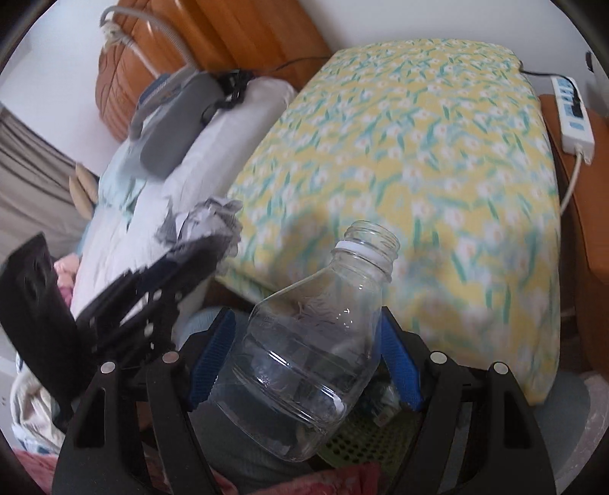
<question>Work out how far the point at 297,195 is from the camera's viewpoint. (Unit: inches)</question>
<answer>10.1</answer>
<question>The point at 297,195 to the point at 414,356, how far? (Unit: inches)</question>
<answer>8.4</answer>
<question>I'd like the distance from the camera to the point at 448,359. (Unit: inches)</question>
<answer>2.7</answer>
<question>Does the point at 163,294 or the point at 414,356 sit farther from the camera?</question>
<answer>point at 163,294</answer>
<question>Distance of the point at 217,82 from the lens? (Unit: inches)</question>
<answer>15.9</answer>
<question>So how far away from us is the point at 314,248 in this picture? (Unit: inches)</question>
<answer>8.5</answer>
